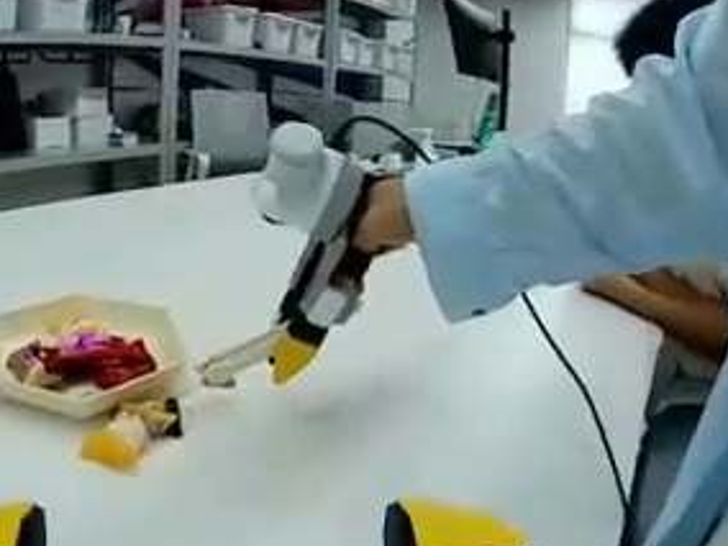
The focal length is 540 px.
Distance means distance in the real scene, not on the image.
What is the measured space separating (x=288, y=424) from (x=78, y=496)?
18.9 centimetres

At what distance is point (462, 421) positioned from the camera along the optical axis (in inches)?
19.41

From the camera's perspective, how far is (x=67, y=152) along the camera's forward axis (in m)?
2.165

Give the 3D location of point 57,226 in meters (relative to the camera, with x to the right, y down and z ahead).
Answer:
(-0.584, -0.091, 0.921)

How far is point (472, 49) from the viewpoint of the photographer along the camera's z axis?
2.214 m

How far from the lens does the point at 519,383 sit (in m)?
0.579

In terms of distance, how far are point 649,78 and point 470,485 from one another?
13.21 inches

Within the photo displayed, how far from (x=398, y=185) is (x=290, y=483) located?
240 mm

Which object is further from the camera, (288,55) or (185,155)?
(288,55)

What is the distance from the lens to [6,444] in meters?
0.340

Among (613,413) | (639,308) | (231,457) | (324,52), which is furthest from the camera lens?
(324,52)

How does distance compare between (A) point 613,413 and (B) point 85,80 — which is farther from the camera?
(B) point 85,80

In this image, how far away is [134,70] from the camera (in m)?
2.854

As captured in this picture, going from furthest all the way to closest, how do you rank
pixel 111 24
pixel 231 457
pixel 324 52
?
pixel 324 52, pixel 111 24, pixel 231 457

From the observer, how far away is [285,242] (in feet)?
3.177

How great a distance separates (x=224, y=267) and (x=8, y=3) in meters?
1.811

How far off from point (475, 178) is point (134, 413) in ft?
1.062

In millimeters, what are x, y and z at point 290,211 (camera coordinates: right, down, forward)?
(-53, -45, 394)

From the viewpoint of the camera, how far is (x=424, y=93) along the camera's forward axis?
535.0 cm

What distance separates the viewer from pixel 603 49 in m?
4.824

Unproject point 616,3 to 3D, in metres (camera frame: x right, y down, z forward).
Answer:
(2.786, -2.639, 4.659)

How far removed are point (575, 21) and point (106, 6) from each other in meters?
4.511
